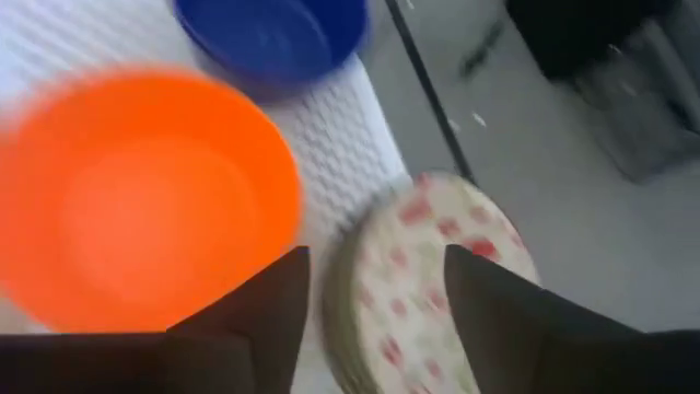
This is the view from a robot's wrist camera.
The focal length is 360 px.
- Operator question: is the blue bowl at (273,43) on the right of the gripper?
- No.
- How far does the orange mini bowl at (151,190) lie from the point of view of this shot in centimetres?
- 19.7 centimetres.
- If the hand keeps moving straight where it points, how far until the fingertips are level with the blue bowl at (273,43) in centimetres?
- 18.5 centimetres.
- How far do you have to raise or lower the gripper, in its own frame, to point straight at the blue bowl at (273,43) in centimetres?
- Up by 7.2 centimetres.
